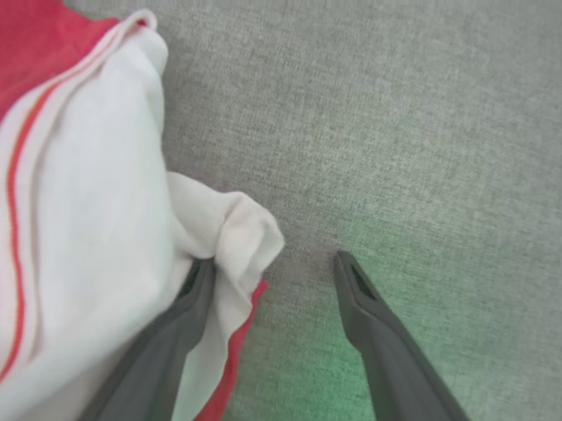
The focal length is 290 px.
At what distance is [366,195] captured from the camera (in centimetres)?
10.0

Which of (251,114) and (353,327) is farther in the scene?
(251,114)

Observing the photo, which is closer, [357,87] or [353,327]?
[353,327]

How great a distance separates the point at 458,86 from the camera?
107 mm

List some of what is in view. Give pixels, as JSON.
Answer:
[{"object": "garment", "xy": [68, 204]}]

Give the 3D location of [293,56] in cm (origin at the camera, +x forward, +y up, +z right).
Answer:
(10.8, 5.5, 0.4)

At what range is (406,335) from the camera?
0.233 feet

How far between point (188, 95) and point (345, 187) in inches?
2.51

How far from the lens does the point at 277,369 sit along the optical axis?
94 millimetres

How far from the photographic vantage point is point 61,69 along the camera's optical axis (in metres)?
0.094

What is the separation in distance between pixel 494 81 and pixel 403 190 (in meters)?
0.052

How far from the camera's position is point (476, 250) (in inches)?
3.85

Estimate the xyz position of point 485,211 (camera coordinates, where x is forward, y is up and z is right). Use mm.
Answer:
(100, 0, 68)

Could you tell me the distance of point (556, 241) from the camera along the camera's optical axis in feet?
0.325

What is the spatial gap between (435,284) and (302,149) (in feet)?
0.207

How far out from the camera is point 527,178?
4.01 inches

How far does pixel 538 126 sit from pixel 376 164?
0.194 ft
